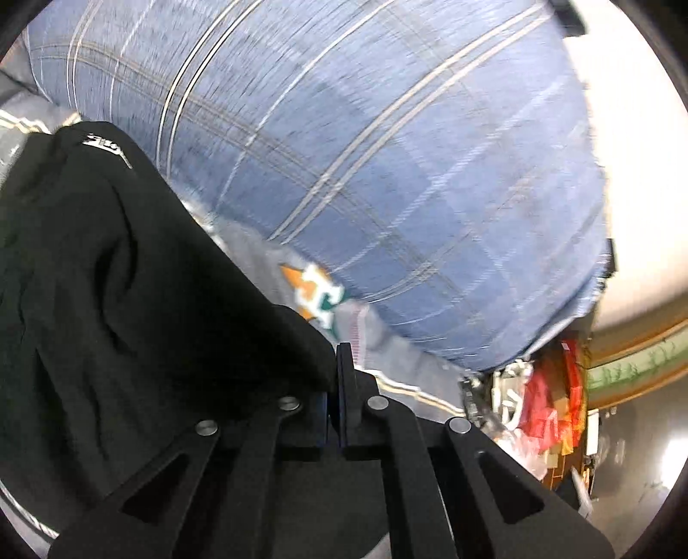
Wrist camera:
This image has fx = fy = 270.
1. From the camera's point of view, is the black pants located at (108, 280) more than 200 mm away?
No.
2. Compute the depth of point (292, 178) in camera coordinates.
243 mm.
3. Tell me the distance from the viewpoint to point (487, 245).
310 mm.
